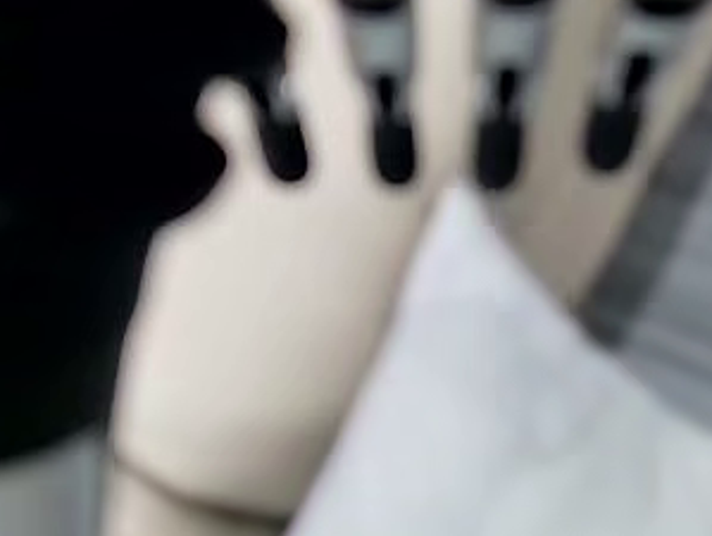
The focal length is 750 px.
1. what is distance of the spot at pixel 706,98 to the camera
762 millimetres
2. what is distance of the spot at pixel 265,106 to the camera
155 millimetres
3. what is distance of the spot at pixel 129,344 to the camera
85 millimetres
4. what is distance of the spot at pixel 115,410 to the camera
86 millimetres
